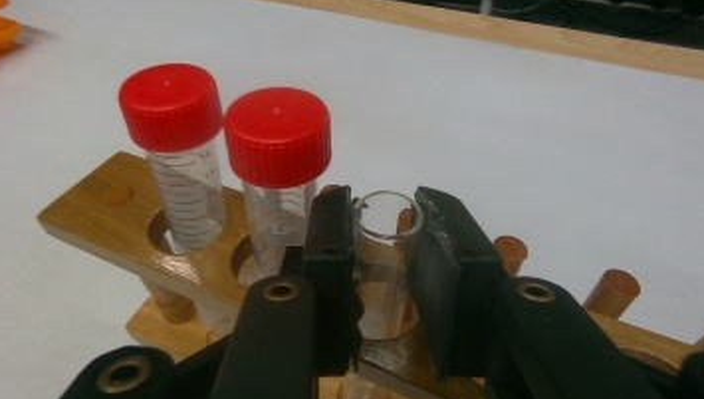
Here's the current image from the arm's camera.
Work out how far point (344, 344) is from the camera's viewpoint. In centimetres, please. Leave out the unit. 8.0
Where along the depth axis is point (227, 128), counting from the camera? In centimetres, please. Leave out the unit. 8.1
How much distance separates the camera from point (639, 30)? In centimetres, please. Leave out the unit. 168.7
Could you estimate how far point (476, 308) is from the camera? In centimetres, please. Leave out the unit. 7.5
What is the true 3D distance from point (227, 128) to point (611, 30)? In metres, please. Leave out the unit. 2.013
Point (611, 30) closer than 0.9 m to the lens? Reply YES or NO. NO
